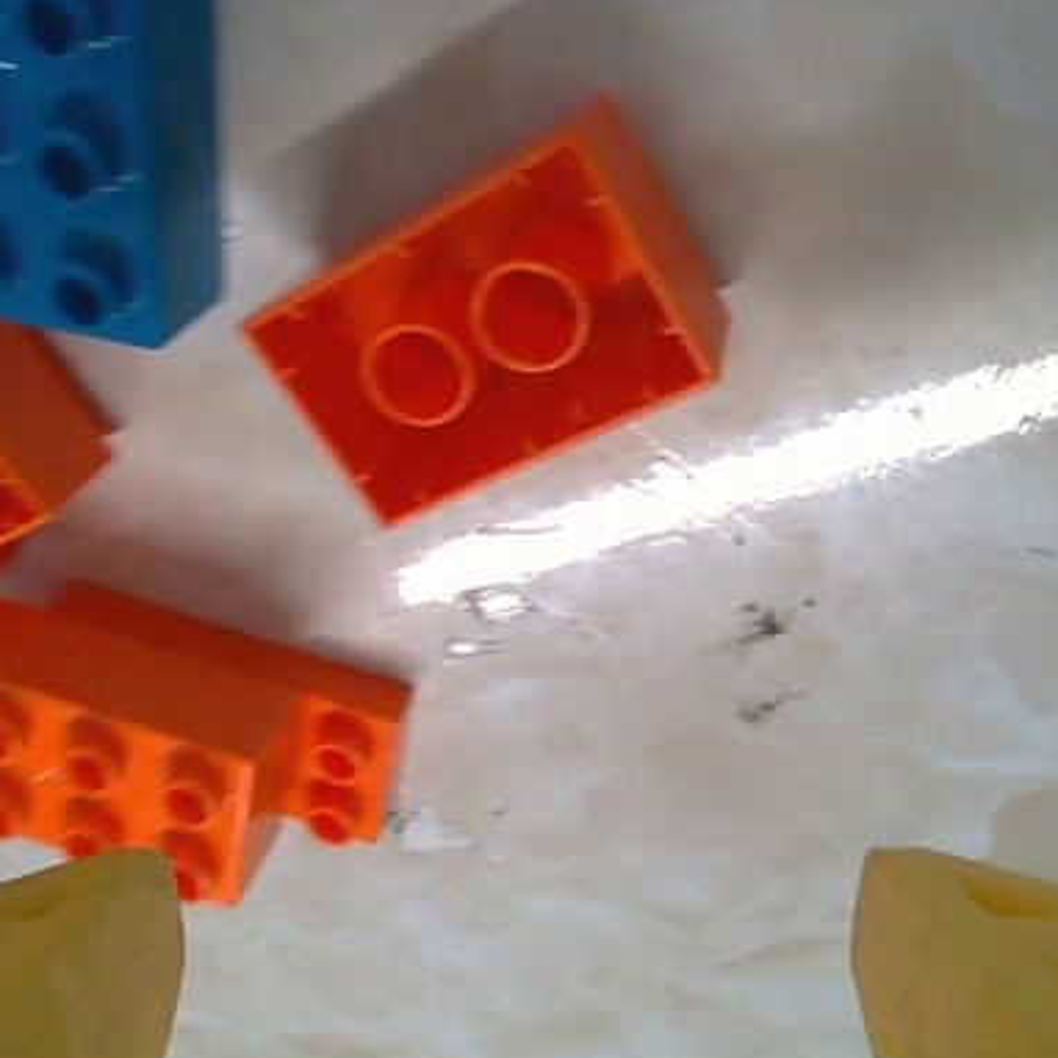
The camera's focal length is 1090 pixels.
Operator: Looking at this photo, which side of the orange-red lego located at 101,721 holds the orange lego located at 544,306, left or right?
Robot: right
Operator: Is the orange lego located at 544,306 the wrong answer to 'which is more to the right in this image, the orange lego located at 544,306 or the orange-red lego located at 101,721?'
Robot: no
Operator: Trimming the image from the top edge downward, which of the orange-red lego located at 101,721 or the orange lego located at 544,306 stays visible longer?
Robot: the orange-red lego
